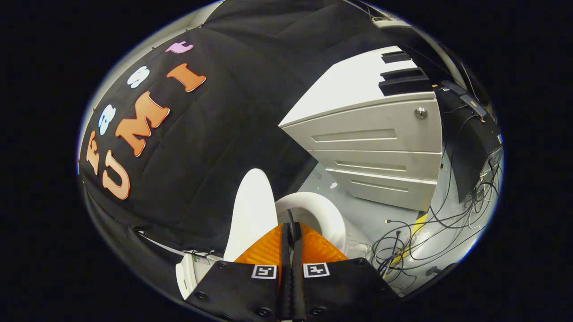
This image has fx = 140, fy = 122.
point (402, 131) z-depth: 21.2 centimeters
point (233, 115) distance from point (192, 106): 34.2 centimeters
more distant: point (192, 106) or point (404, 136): point (192, 106)
